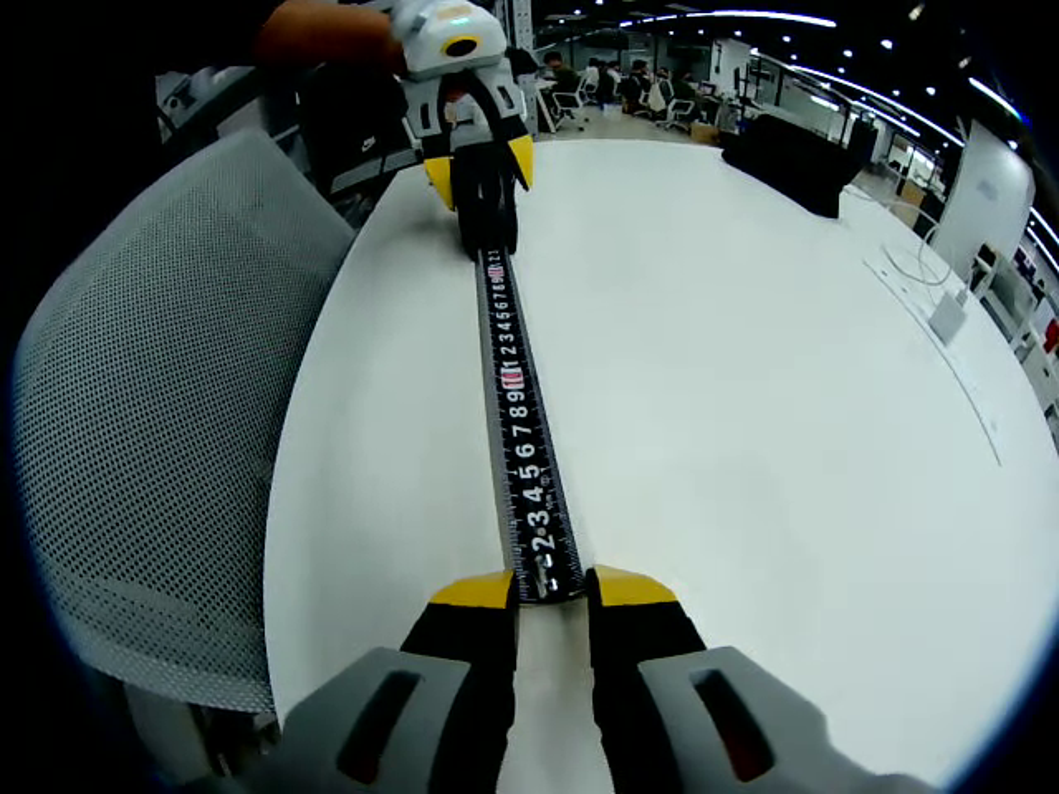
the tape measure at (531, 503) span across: 2.4 centimeters
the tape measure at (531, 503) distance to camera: 13.3 centimeters
